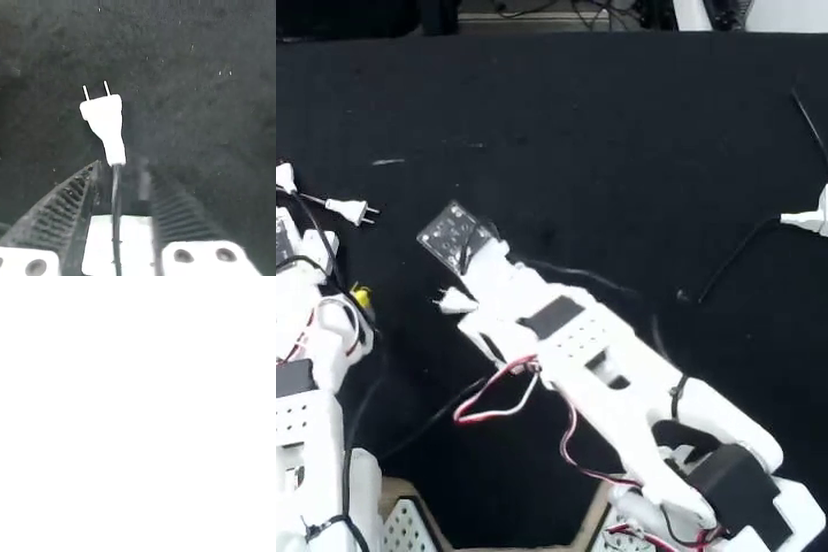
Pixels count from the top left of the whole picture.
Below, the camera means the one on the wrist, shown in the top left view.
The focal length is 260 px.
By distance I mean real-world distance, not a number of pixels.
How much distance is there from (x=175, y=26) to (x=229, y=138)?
0.077 meters

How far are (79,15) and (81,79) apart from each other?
1.52 inches

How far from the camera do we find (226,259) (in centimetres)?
7.7

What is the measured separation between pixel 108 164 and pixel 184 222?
7.5cm

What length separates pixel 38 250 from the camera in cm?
7.4

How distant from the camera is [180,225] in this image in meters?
0.089

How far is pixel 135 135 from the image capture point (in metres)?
0.159

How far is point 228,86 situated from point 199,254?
0.117 metres

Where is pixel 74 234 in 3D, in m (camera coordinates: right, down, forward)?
(-0.021, 0.032, 0.086)

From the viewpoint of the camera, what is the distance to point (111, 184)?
156 millimetres

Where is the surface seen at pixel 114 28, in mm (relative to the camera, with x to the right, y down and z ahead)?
(-15, -67, 158)

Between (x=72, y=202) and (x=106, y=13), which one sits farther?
(x=106, y=13)

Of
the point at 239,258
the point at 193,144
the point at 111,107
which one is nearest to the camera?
the point at 239,258

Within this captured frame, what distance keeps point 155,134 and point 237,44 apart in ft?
0.253

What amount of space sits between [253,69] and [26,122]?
0.143m

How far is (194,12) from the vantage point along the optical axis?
0.164m

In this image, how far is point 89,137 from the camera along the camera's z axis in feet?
0.511

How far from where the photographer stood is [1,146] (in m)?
0.150

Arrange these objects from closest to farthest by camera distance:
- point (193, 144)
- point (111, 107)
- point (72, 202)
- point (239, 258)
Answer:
point (239, 258) → point (72, 202) → point (111, 107) → point (193, 144)

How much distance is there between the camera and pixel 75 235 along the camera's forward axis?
0.087 metres

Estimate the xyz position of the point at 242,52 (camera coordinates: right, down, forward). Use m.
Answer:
(0.065, -0.054, 0.167)

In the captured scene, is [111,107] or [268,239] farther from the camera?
[268,239]
